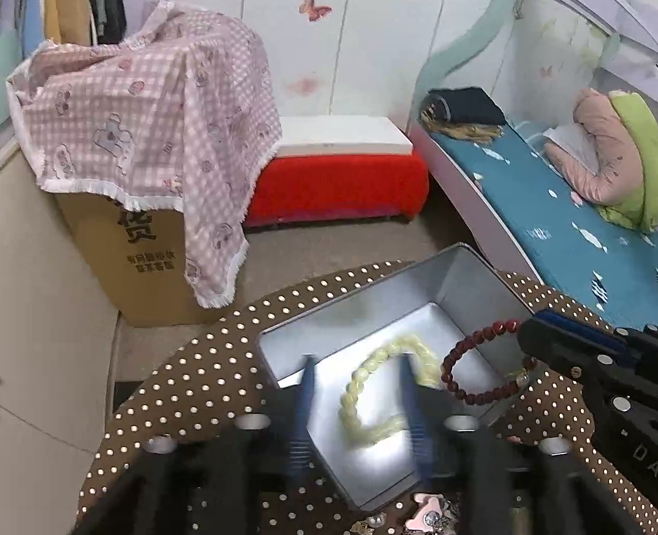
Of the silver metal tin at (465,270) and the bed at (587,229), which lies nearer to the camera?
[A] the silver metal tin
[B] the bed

A

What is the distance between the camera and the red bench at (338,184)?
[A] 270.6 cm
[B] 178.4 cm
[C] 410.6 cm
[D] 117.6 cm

D

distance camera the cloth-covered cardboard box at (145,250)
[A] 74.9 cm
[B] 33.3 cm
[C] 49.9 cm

A

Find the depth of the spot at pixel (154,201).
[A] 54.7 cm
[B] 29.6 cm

A

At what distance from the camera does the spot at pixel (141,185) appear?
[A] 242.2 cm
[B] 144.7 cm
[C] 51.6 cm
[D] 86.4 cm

C

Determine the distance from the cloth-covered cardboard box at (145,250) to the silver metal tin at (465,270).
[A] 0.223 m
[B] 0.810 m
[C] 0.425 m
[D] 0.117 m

B

